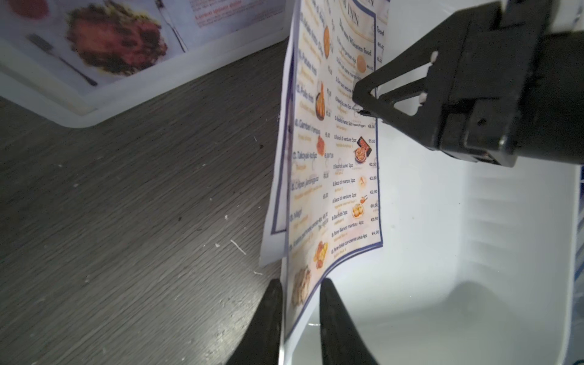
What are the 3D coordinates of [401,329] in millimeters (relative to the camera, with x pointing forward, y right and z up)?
(196, 100, -138)

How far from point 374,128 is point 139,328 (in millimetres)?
236

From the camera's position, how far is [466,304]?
0.213 metres

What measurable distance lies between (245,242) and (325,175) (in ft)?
0.277

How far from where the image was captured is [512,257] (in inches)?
7.75

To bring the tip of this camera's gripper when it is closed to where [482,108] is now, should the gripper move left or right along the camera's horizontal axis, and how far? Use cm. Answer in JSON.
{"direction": "right", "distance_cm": 8.2}

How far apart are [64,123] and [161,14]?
0.086 metres

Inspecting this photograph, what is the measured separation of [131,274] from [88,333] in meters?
0.041

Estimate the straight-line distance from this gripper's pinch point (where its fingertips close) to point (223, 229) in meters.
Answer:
0.086

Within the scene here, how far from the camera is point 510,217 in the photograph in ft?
0.658

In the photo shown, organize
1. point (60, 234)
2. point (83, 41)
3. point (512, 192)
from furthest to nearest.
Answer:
point (512, 192) > point (60, 234) > point (83, 41)

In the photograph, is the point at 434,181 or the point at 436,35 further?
the point at 434,181

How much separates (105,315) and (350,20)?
0.259 m

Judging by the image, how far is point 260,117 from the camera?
0.166 meters

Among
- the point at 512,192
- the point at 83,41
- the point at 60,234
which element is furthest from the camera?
the point at 512,192

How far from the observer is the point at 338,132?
149 millimetres

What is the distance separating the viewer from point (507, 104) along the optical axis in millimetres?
84

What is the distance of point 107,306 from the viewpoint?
0.137 metres

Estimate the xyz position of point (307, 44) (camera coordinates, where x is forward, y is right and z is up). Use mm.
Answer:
(95, 5, 57)

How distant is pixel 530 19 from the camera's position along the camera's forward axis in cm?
8.5

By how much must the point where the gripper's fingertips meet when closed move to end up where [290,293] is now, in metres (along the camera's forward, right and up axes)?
(-0.005, -0.003, 0.001)

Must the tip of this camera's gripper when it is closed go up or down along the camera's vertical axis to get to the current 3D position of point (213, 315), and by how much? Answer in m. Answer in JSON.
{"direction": "down", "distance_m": 0.051}

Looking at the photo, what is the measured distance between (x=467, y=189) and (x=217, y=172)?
0.853ft

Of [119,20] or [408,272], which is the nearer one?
[119,20]

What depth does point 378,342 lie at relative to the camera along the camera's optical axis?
18.2 centimetres

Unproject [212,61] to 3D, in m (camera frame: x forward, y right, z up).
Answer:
(0.147, -0.061, 0.077)

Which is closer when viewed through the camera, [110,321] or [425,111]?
[425,111]
